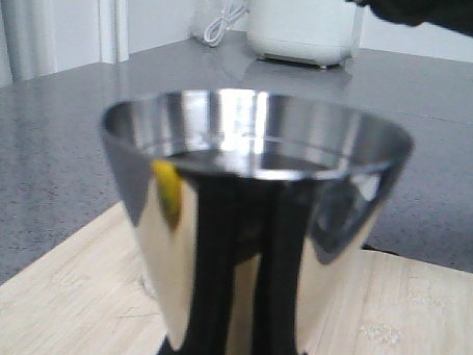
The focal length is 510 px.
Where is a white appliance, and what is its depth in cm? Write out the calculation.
Position in the image: (314, 30)
Edges: (246, 32), (360, 32)
Span in pixels = 360 - 246 = 114 px
True span ~ 21.1 cm
Distance from the camera = focal length * true span / span in pixels = 510 * 21.1 / 114 = 94.4 cm
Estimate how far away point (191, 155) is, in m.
0.107
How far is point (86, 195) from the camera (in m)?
0.410
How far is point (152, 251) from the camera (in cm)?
7.3
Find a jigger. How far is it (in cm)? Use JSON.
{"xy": [252, 189], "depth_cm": 5.8}
